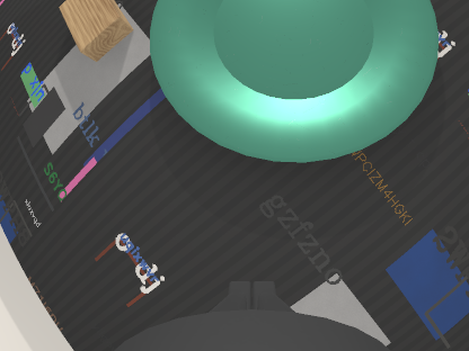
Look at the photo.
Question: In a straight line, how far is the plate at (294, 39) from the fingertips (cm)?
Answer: 17 centimeters

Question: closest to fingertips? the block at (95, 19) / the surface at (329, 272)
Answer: the surface at (329, 272)

